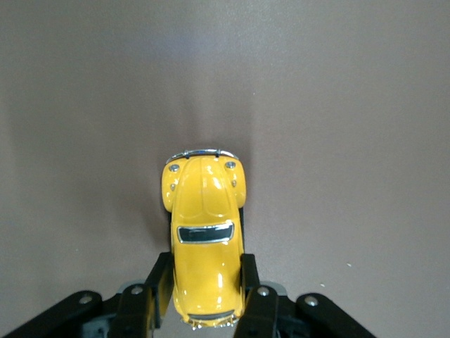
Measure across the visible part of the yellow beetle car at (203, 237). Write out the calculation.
Actual span ≈ 3.7 cm
Edge pixels: (171, 240), (242, 235)
Apparent span = √((242 − 171)² + (240 − 235)²) = 71 px
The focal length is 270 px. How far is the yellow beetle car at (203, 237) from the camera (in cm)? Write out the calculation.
Distance from the camera = focal length × actual span / apparent span = 270 × 3.7 / 71 = 14.1 cm
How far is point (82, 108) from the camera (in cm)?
14.9
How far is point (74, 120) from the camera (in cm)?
15.0
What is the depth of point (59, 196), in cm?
15.5
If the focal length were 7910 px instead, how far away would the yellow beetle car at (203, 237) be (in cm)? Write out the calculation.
Distance from the camera = focal length × actual span / apparent span = 7910 × 3.7 / 71 = 412.2 cm
